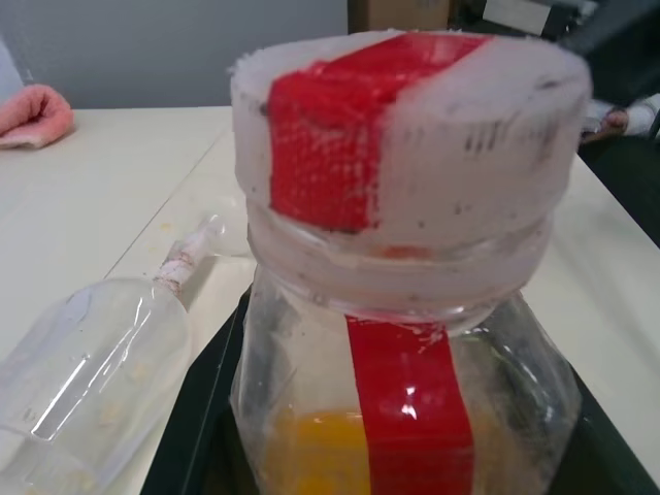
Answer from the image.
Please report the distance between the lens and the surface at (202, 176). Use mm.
454 mm
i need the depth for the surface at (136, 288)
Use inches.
9.3 in
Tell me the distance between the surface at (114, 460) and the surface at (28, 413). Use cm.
5.0 cm
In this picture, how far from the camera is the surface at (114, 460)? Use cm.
19.6 cm
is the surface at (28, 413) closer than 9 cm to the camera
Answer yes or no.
no
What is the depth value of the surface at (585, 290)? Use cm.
27.5 cm
